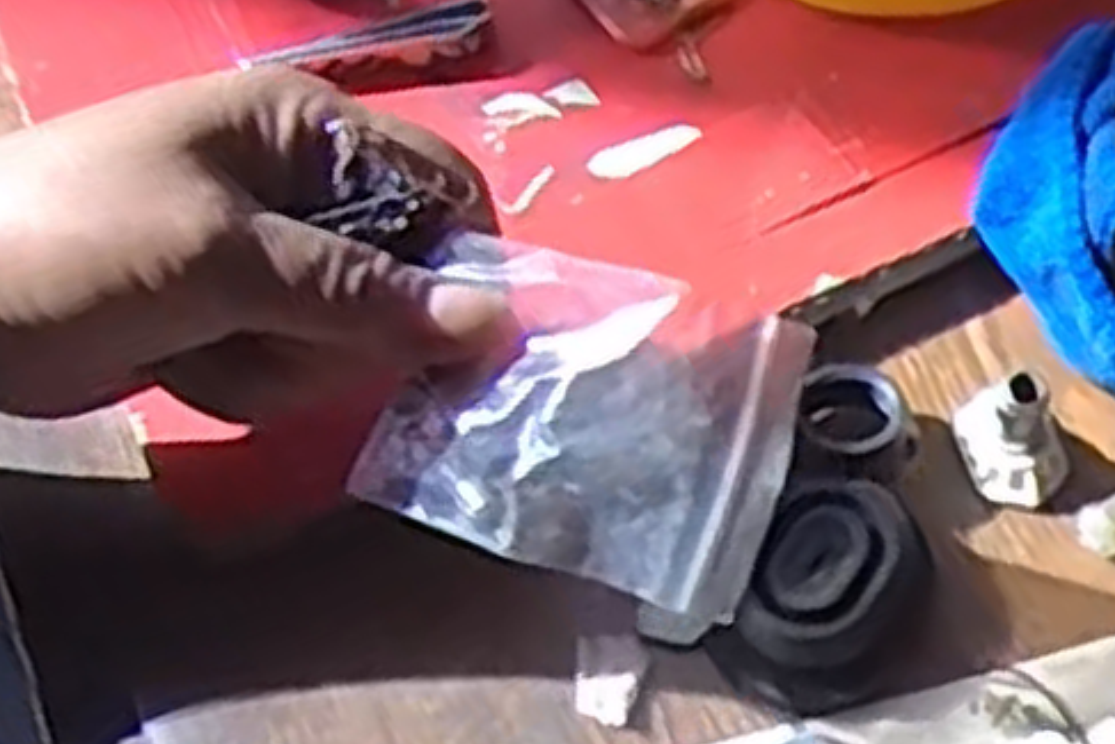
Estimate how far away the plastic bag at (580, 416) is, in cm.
32.8
